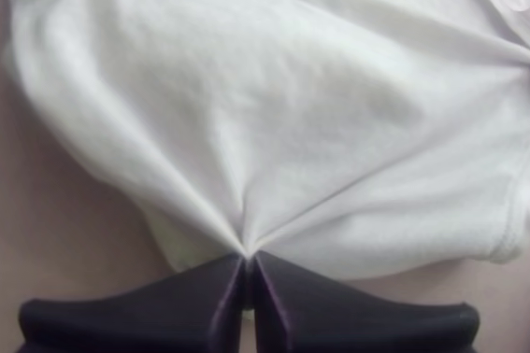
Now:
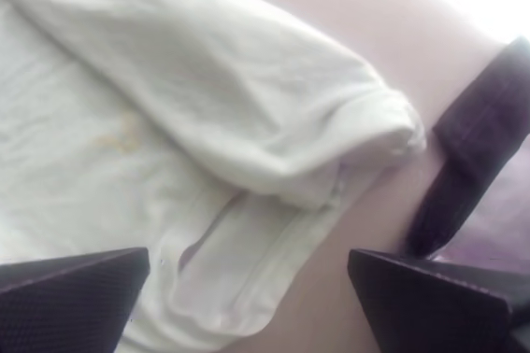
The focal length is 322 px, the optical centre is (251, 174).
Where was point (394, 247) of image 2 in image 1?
out of view
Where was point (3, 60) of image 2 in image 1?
out of view
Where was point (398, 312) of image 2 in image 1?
on the gripper
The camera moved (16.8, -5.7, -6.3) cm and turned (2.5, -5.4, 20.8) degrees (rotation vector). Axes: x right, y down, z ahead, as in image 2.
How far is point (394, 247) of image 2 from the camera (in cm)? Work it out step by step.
Match in image 1: out of view, so can't triangulate
Depth ≈ 18.3 cm
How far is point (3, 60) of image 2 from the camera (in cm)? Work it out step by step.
Match in image 1: out of view, so can't triangulate
Depth ≈ 22.6 cm
